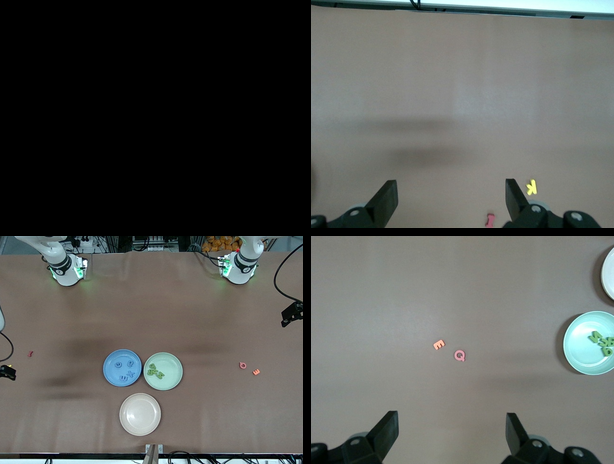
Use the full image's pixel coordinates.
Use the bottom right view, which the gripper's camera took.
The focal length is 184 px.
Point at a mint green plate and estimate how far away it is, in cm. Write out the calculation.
Position in the image: (581, 346)
Edge pixels: (588, 312), (588, 374)
Size in pixels = 374 - 312 = 62 px
True size ≈ 19.3 cm
Distance = focal length × true size / size in pixels = 184 × 19.3 / 62 = 57.3 cm
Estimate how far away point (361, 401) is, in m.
0.604
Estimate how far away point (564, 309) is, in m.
0.583
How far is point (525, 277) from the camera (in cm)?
57.5
